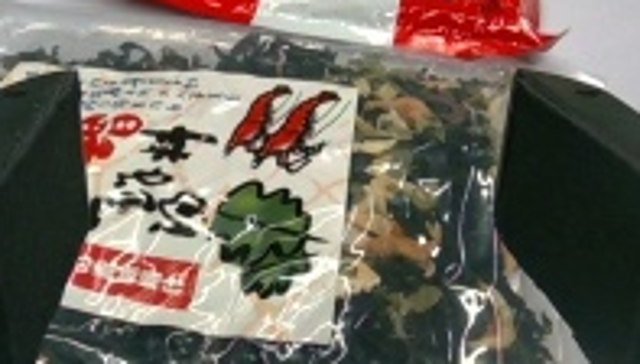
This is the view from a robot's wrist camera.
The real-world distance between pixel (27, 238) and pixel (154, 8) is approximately 23 centimeters.
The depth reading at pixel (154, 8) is 29 centimeters.
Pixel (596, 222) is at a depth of 9 centimeters.
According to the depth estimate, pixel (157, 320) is 17 centimeters from the camera.
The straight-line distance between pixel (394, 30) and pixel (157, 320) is 17 centimeters.
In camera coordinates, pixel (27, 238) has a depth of 8 centimeters.
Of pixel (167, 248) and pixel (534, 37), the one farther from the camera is pixel (534, 37).
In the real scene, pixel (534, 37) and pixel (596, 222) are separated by 21 centimeters, point to point.
